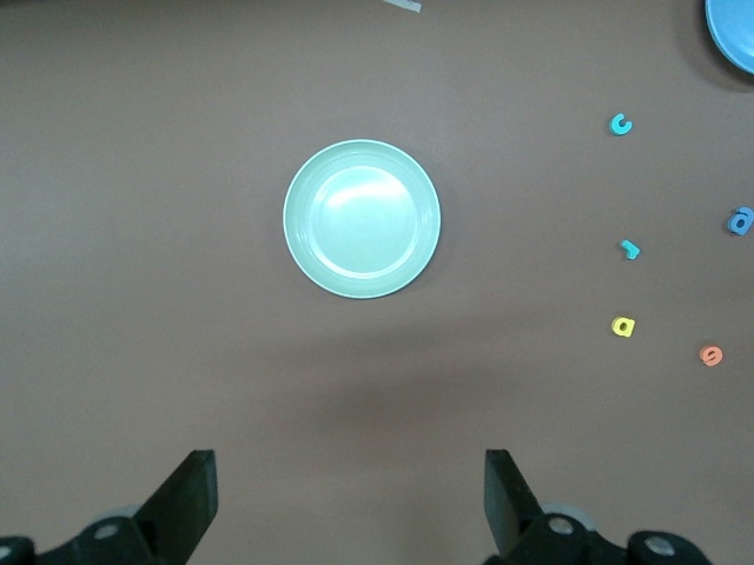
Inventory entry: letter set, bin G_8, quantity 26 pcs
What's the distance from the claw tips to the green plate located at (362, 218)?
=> approx. 44.7 cm
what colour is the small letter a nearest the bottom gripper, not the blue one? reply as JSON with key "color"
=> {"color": "yellow"}
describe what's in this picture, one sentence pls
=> Two black gripper arms reach in from the bottom over a grey-brown surface with a pale green plate in the middle, part of a blue plate in the top right corner, and a few small colourful letter-like pieces on the right.
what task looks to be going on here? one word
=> Sorting
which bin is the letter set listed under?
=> Bin G_8
